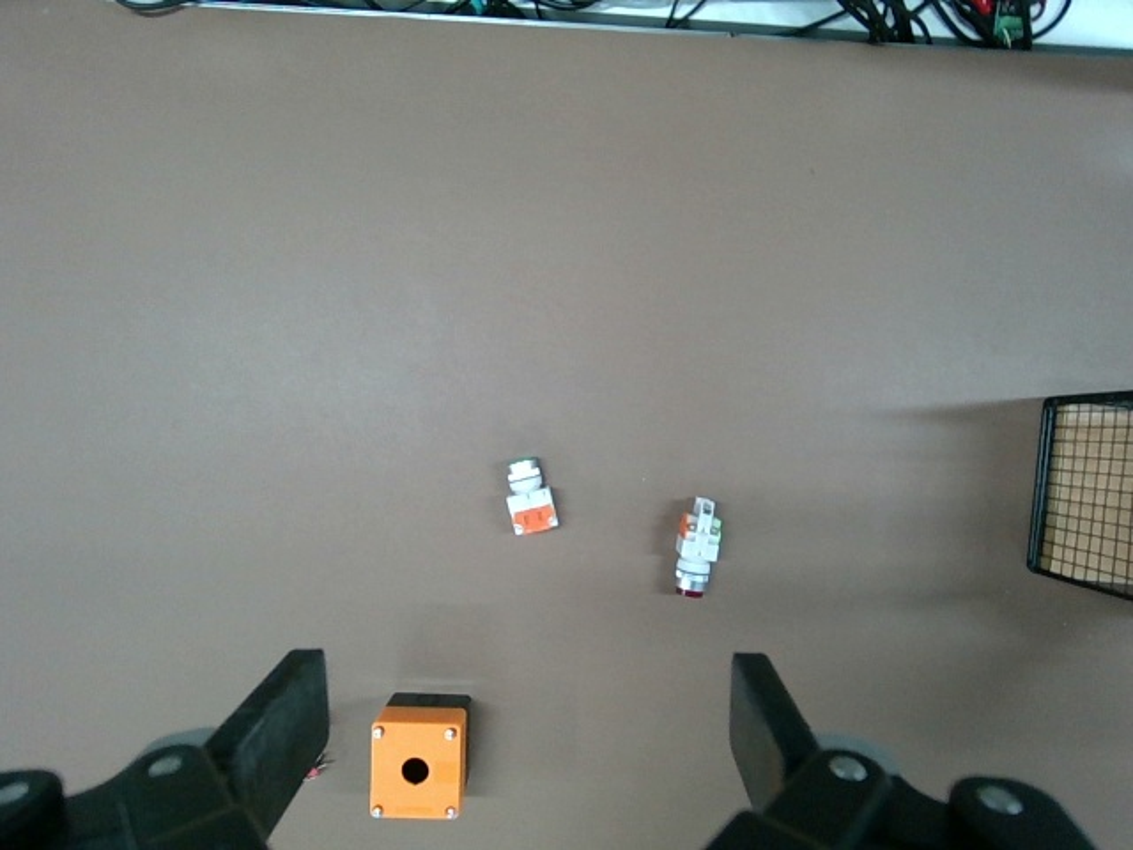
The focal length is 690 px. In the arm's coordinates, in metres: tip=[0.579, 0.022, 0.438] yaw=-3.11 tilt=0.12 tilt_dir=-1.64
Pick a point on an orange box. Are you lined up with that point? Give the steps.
Orange box: at (418, 735)
Spot straight below the gripper: (555, 523)
Offset right in the image: about -0.113 m
Offset up in the image: about -0.165 m
Image right, in the arm's axes = (cos(yaw), sin(yaw)) = (cos(-3.11), sin(-3.11)) = (-1.000, -0.032)
Image up, in the arm's axes = (-sin(yaw), cos(yaw)) = (0.032, -1.000)
Move = offset right * image right + offset up * image up = -0.113 * (-1.000, -0.032) + (-0.165) * (0.032, -1.000) = (0.108, 0.169) m
Target = tip + move = (0.579, 0.022) + (0.108, 0.169) = (0.687, 0.191) m
Distance to move = sqrt(0.108^2 + 0.169^2) = 0.201 m
Lined up (within 0.02 m)? 0.201 >= 0.02, so no
